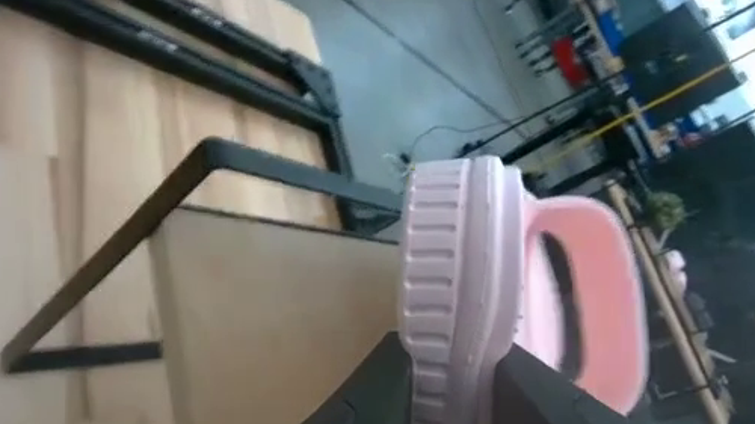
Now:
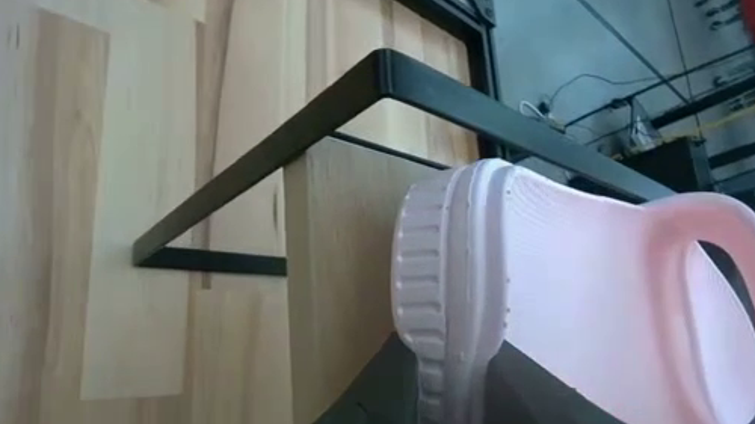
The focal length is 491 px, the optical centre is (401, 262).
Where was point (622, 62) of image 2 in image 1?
[468, 112]
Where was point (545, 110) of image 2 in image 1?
[406, 160]
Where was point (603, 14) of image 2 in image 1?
[445, 70]
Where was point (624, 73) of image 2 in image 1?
[471, 121]
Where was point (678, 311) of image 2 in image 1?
hidden
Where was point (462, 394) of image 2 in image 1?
moved
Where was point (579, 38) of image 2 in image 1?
[427, 93]
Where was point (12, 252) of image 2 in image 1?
out of view
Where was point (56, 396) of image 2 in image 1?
out of view
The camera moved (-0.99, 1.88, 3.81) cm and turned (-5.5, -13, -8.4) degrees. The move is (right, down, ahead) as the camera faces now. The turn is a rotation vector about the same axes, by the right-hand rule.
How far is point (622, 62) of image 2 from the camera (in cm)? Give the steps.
Match in image 1: (468, 112)
Lens distortion: small
Without the rotation = (468, 112) rotated by (5.5, 13, 8.4) degrees = (619, 68)
Disparity in y = 68 − 62 = 6 px, too small to triangulate
Estimated depth ≈ 298.2 cm
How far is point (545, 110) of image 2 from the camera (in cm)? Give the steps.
Match in image 1: (406, 160)
Lens distortion: small
Without the rotation = (406, 160) rotated by (5.5, 13, 8.4) degrees = (541, 116)
Disparity in y = 116 − 110 = 6 px, too small to triangulate
Estimated depth ≈ 222.6 cm
